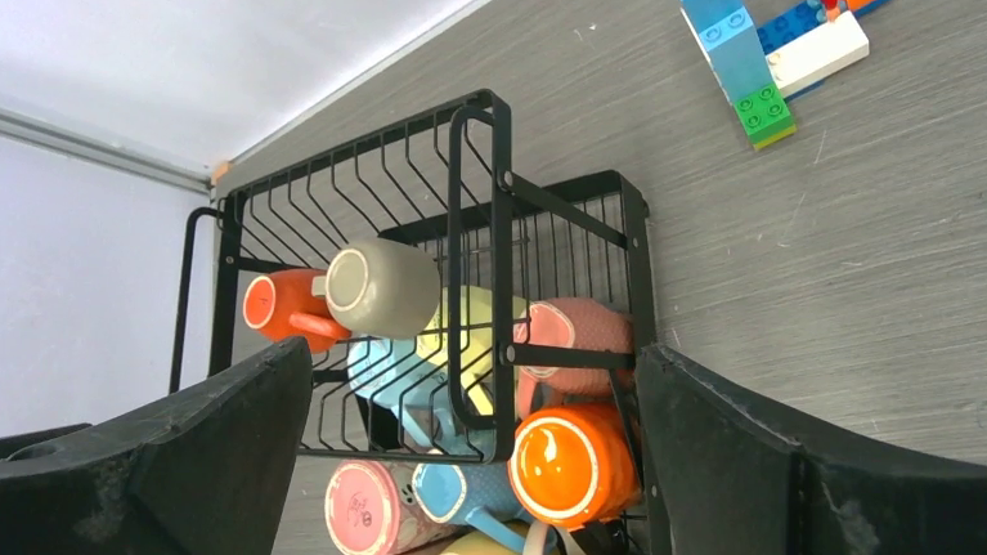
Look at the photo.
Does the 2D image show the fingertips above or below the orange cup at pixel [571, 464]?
above

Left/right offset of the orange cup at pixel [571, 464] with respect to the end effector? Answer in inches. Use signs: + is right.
+2.6

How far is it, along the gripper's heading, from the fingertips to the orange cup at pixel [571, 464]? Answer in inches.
2.8

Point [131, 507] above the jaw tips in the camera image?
no

